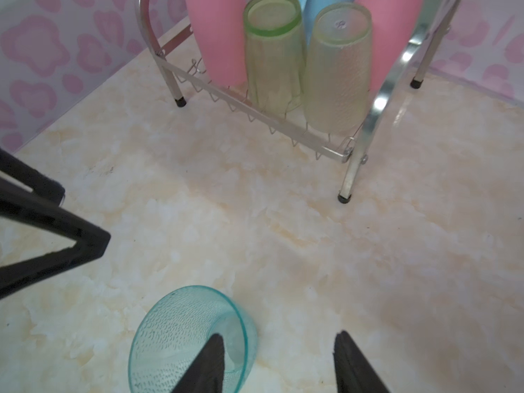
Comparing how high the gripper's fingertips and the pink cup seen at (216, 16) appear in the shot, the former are lower.
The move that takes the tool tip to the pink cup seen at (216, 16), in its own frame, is 6 cm to the left, 15 cm up and 27 cm forward.
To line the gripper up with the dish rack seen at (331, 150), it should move 6 cm to the right and 3 cm up.
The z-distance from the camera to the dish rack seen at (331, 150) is 24 cm.
